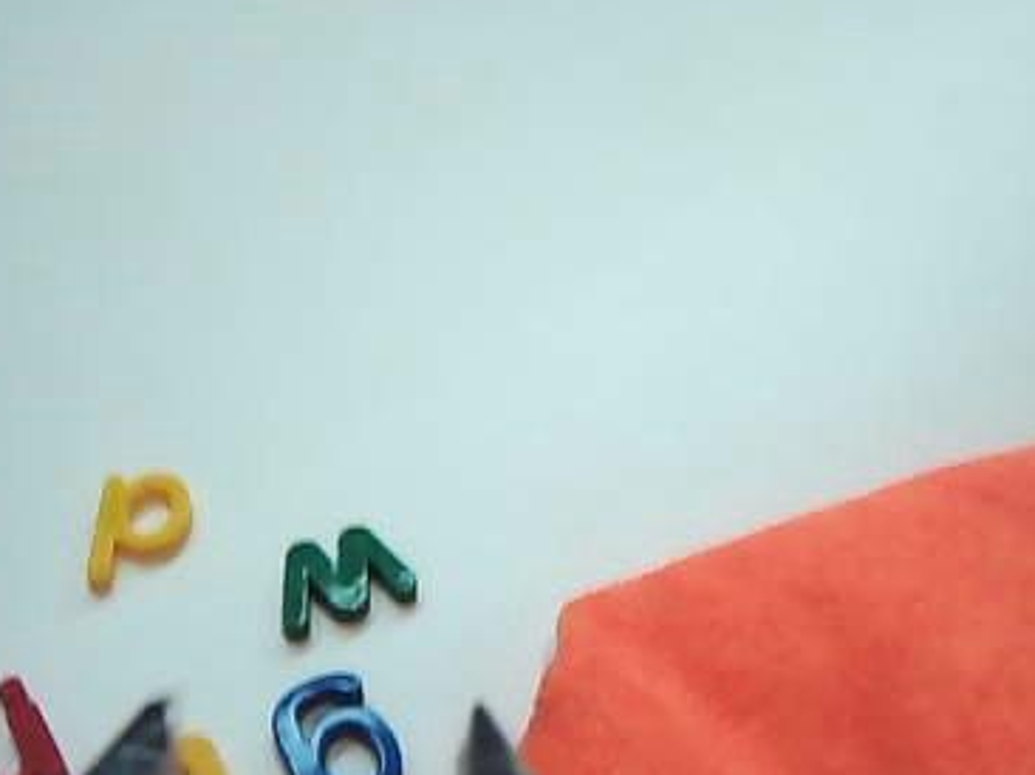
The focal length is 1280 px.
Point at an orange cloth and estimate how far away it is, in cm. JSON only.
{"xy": [926, 694], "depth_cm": 26.0}
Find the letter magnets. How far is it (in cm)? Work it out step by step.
Location: (137, 521)
Endpoints: (94, 533), (190, 533)
Apparent span = 190 - 94 = 96 px
Actual span ≈ 2.3 cm
Distance = focal length * actual span / apparent span = 1280 * 2.3 / 96 = 30.7 cm
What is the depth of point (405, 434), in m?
0.341
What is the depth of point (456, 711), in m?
0.277
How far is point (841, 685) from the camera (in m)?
0.266
